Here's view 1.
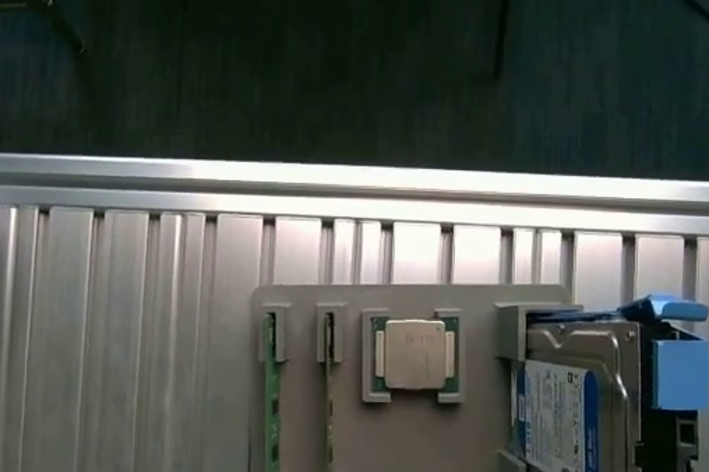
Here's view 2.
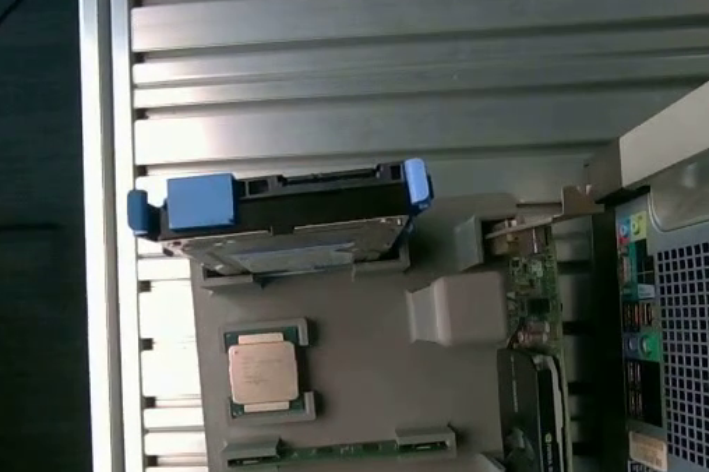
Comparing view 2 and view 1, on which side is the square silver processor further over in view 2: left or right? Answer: Left.
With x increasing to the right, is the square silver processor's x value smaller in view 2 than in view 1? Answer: Yes.
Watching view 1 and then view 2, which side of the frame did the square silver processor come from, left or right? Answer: Right.
